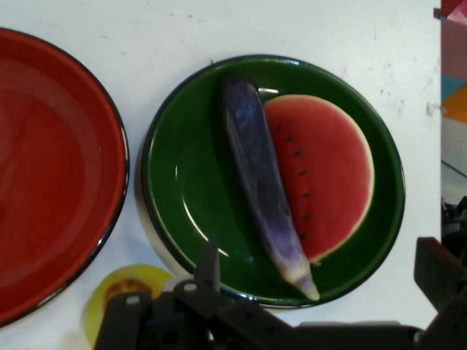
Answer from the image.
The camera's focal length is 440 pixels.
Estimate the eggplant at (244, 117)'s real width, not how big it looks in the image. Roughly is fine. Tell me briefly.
Looks like 30 millimetres.

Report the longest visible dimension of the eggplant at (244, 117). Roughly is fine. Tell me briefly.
About 181 millimetres.

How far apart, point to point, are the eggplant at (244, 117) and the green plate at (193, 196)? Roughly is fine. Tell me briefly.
I'd say 79 millimetres.

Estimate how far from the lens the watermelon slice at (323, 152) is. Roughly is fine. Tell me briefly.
The camera is 366 millimetres from the watermelon slice at (323, 152).

